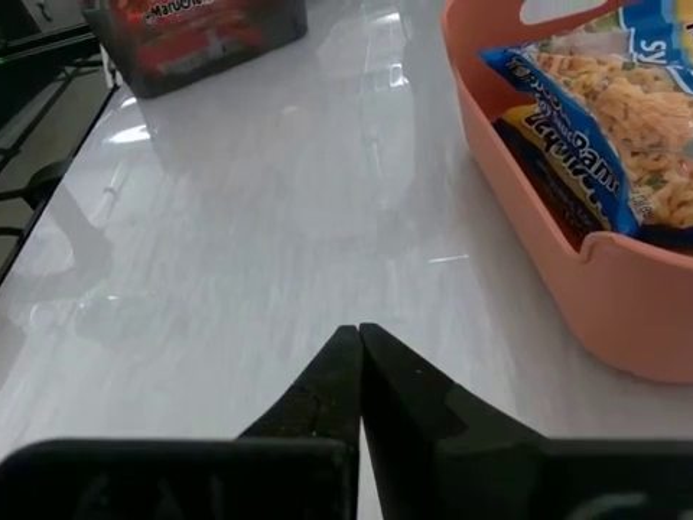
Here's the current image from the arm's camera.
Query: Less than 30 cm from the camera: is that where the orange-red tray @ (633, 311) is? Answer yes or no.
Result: Yes
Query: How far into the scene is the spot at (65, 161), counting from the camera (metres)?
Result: 0.365 m
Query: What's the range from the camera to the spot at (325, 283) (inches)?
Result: 9.1 in
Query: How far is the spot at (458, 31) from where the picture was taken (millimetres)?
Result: 236 mm
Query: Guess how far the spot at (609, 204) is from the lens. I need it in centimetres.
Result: 16.5 cm
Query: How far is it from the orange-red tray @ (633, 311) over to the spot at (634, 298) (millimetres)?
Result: 8 mm
